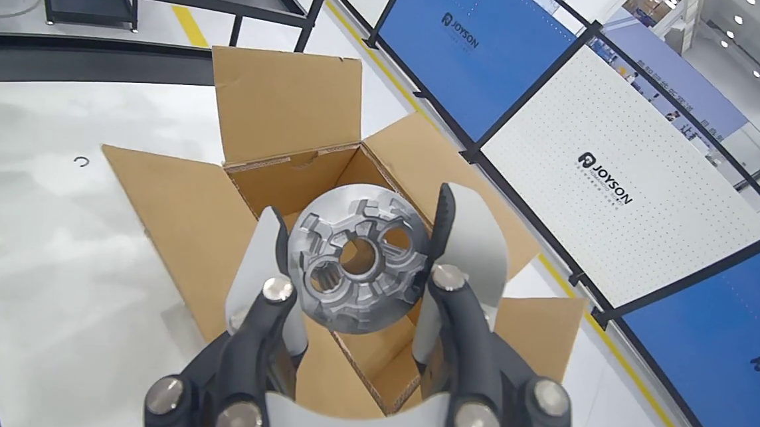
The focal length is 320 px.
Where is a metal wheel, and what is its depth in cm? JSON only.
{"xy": [345, 277], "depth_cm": 11.3}
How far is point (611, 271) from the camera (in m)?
1.955
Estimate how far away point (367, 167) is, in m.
0.517
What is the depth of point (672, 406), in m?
1.814
